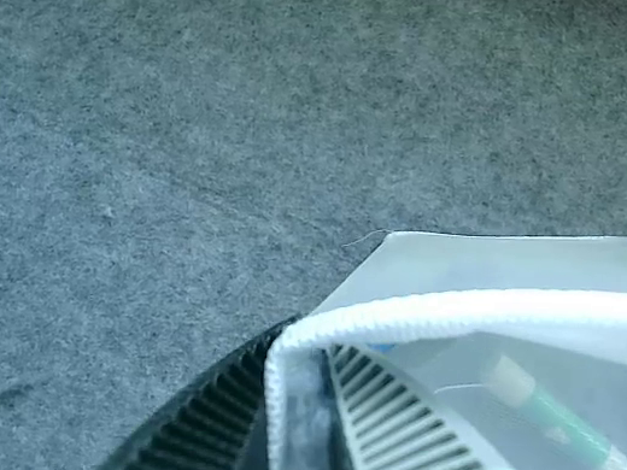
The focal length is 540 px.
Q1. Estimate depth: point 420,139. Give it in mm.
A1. ~304 mm.

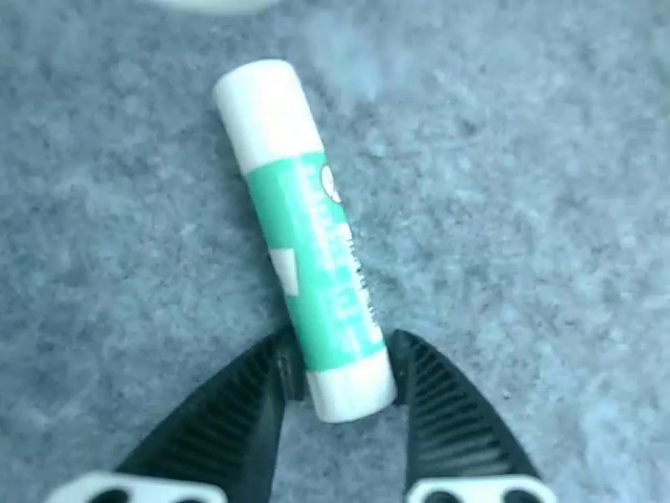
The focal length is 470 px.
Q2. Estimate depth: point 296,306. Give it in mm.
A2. ~104 mm.

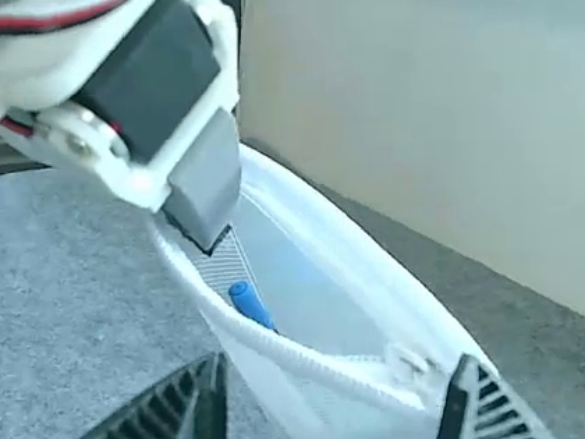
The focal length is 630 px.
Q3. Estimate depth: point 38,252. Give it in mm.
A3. ~478 mm.

